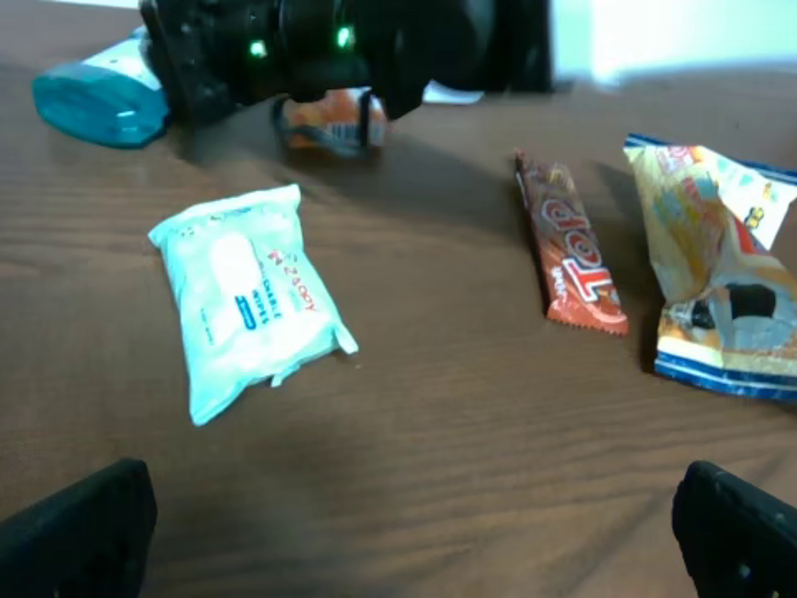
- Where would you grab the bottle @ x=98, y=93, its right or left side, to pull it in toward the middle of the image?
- right
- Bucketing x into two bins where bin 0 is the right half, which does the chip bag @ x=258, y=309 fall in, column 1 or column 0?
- column 1
